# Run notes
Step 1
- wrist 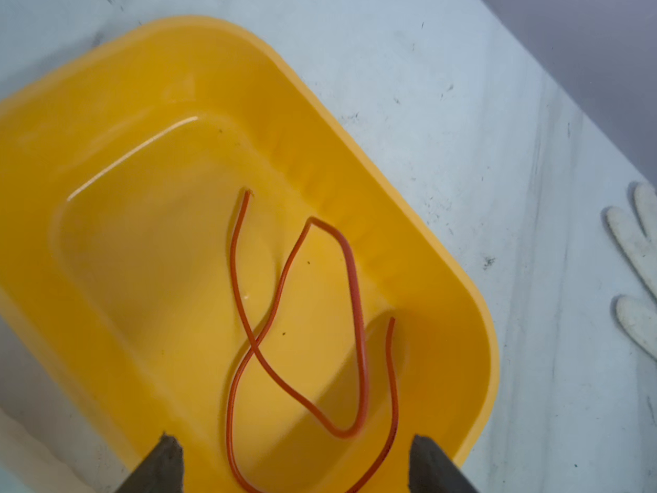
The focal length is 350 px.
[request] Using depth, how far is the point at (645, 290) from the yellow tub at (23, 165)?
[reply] 0.45 meters
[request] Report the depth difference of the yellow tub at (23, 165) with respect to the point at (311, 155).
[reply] -0.06 meters
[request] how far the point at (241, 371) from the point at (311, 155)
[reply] 0.12 meters
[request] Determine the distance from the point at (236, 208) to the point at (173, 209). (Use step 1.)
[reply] 0.04 meters
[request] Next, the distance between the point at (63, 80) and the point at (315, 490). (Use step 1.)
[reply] 0.23 meters
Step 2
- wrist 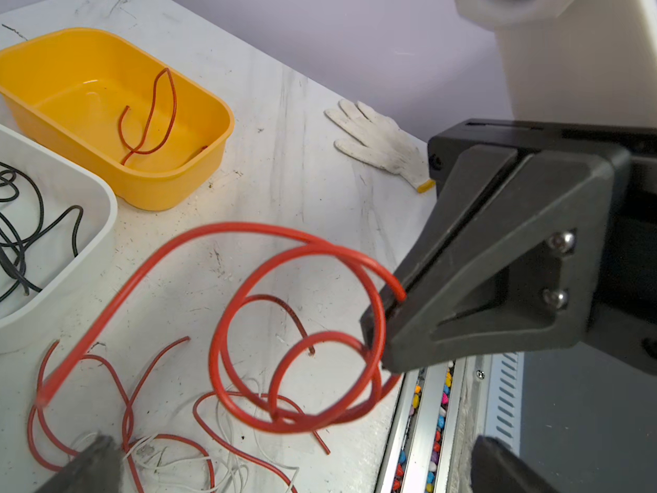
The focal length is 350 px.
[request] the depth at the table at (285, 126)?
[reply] 0.55 meters
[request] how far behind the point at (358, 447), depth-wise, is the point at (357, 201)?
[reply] 0.19 meters
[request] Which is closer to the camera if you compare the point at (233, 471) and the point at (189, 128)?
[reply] the point at (233, 471)
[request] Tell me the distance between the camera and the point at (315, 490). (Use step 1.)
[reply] 0.20 meters
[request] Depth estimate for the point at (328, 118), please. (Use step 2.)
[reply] 0.60 meters
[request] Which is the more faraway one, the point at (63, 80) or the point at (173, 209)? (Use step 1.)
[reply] the point at (173, 209)
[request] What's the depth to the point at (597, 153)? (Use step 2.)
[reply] 0.12 meters
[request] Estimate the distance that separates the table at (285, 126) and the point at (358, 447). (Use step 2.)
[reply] 0.43 meters
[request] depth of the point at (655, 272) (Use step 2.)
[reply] 0.12 meters
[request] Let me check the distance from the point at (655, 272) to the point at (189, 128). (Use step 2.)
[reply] 0.48 meters
